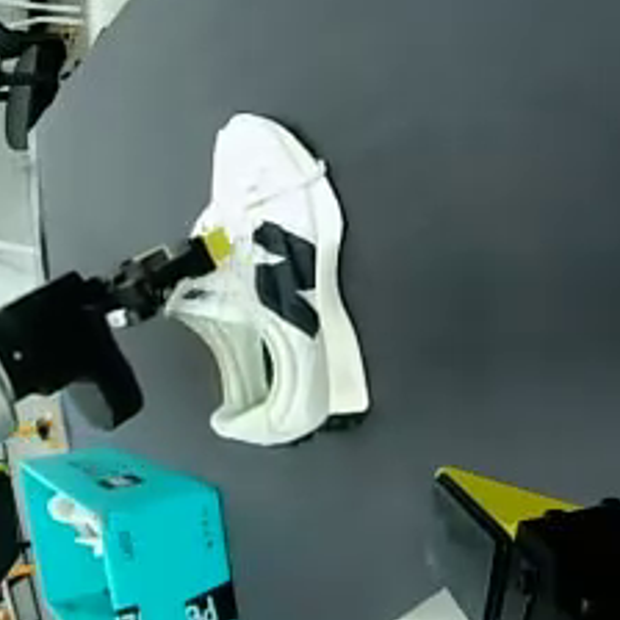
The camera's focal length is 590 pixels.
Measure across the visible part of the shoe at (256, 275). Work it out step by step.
True size ~ 28.2 cm
Edges: (235, 119), (280, 445)
Apparent size = sqrt((280 - 235)**2 + (445 - 119)**2) = 329 px
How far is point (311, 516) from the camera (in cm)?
52.8
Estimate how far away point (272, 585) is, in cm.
58.3
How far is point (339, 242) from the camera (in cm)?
47.1
